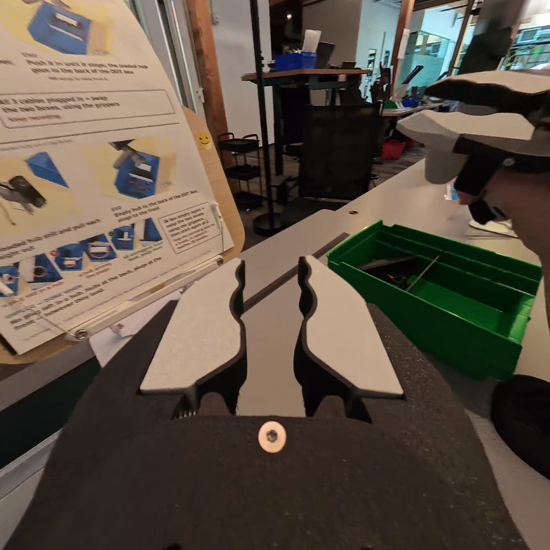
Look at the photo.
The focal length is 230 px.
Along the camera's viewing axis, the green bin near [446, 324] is 320 mm out.
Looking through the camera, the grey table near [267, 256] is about 625 mm away.
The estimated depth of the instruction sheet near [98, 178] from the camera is 267 mm.
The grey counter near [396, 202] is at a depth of 939 mm.
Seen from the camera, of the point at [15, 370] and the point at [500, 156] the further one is the point at [15, 370].
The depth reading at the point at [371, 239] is 531 mm.
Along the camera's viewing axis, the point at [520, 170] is 162 mm out.
